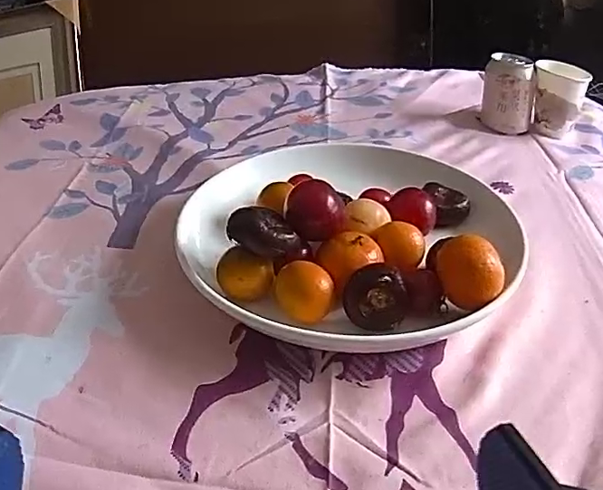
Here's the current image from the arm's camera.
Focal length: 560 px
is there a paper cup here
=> Yes.
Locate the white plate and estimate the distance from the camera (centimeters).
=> (201, 234), 42.0 centimetres
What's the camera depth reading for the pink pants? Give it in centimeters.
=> The camera can't see the pink pants from here.
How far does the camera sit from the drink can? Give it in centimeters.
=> The camera is 62.4 centimetres from the drink can.
